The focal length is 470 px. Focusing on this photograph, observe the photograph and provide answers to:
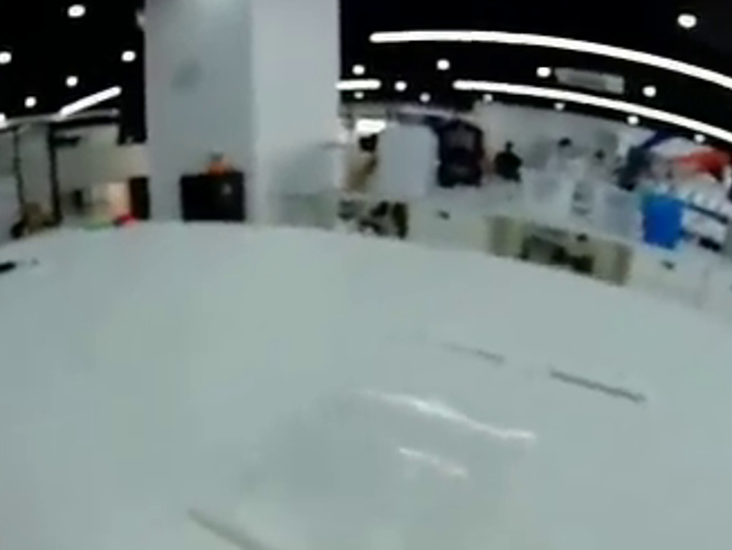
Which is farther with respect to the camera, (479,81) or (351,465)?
(479,81)

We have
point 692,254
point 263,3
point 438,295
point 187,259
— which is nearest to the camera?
point 438,295

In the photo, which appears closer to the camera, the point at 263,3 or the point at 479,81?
the point at 263,3

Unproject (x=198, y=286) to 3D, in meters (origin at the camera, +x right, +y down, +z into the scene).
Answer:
(-0.269, 0.013, 0.740)

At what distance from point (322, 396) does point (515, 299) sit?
1.550 ft

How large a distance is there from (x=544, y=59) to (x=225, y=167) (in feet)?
13.912

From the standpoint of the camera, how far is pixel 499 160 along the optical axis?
551.2 cm

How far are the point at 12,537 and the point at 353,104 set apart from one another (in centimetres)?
592.4

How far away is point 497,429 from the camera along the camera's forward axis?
37.5 centimetres

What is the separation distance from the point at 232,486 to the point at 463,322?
0.423m

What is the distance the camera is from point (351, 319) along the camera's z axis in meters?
0.611

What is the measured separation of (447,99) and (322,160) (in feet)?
11.453

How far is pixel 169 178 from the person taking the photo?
2.836m

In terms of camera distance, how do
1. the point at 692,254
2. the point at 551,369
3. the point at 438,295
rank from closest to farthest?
1. the point at 551,369
2. the point at 438,295
3. the point at 692,254

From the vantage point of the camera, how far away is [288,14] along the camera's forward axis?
102.91 inches

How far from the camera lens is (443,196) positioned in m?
2.643

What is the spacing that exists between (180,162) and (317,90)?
974 mm

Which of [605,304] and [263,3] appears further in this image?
[263,3]

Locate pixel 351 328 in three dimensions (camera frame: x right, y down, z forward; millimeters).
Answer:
(-18, 66, 583)

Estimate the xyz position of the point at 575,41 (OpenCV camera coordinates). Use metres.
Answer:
(2.229, -2.548, 4.231)

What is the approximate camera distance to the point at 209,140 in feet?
8.715

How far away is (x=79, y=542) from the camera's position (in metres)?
0.208

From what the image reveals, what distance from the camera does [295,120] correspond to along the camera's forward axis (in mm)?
2783
